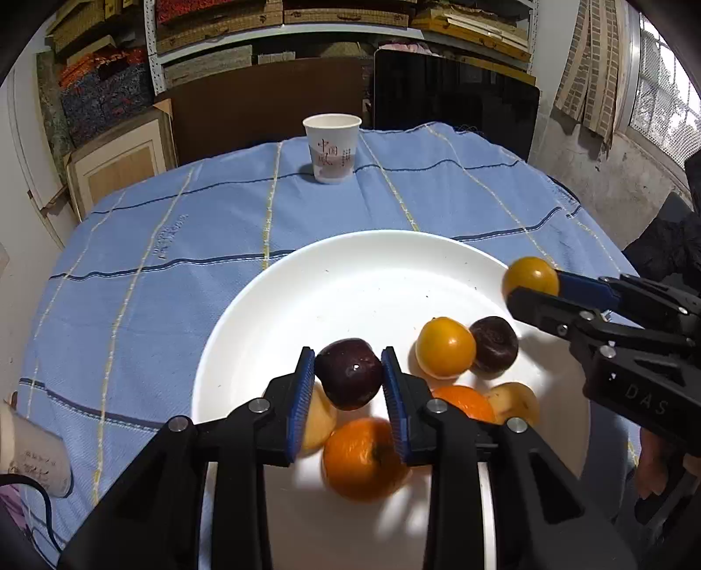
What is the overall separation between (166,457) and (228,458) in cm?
1.9

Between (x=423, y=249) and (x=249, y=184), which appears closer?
(x=423, y=249)

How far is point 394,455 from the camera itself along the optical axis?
0.10m

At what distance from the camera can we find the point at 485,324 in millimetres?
168

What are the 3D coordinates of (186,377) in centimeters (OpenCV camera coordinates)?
(-11.8, 6.5, 16.6)

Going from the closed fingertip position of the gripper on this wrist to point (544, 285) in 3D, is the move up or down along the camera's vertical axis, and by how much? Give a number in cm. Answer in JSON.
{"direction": "up", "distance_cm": 3.7}

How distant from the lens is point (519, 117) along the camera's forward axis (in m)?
1.04

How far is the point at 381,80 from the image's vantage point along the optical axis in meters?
0.85

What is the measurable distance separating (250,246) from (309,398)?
19.4cm

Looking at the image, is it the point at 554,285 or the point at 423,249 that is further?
the point at 423,249

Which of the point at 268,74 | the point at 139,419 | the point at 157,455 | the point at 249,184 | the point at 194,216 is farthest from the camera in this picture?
the point at 268,74

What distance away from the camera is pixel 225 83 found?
77.1 centimetres

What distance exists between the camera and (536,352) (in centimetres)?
16.6

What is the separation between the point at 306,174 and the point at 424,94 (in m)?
0.97

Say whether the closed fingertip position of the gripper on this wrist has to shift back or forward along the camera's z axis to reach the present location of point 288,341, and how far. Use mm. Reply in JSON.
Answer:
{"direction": "forward", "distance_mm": 45}

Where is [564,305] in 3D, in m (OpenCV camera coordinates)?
(0.101, 0.008, 0.094)

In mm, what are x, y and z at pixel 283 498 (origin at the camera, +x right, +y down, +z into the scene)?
(-35, 116, 113)

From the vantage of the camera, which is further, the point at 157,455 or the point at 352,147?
the point at 352,147

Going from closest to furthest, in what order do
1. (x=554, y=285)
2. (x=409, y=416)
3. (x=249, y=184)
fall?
(x=409, y=416) < (x=554, y=285) < (x=249, y=184)

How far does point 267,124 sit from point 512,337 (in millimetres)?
1150

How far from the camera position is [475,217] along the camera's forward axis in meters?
0.29

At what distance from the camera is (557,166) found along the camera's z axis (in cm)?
108.9

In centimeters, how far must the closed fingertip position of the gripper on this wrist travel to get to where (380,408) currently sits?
5.1

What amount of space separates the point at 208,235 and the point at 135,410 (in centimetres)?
19.9

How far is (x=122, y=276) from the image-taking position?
0.23 meters

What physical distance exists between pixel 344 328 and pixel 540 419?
0.16 m

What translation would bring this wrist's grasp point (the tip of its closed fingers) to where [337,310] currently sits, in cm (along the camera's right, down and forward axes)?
(-0.6, -1.9, 6.5)
